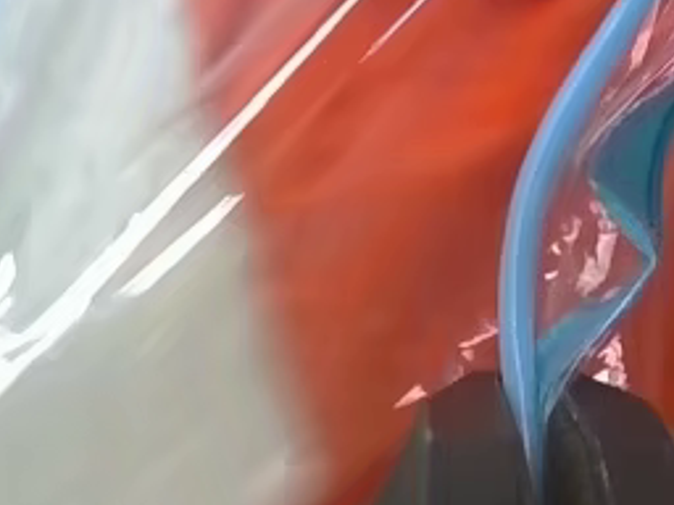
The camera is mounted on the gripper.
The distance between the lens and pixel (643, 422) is 3.0 inches.
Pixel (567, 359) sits 3.6 inches from the camera.
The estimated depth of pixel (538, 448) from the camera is 3.0 inches.
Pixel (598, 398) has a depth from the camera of 3.2 inches.
